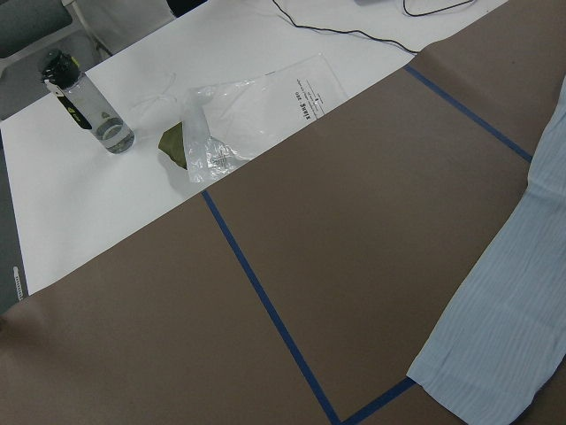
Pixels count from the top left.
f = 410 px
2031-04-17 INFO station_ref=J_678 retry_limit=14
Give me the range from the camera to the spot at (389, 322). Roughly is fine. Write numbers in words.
Forty-nine centimetres

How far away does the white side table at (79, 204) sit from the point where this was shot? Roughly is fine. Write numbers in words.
Eighty-seven centimetres

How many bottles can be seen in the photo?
There is one bottle in the photo.

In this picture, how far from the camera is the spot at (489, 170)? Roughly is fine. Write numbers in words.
Fifty-six centimetres

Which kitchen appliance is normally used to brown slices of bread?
A toaster

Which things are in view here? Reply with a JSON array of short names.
["bottle", "clear plastic bag", "cloth", "blue lines", "brown surface", "white table", "black cable"]

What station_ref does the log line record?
The log line records the station_ref as J_678.

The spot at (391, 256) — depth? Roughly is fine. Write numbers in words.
Fifty-three centimetres

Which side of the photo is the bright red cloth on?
The cloth is on the right side, but it is light blue rather than bright red.

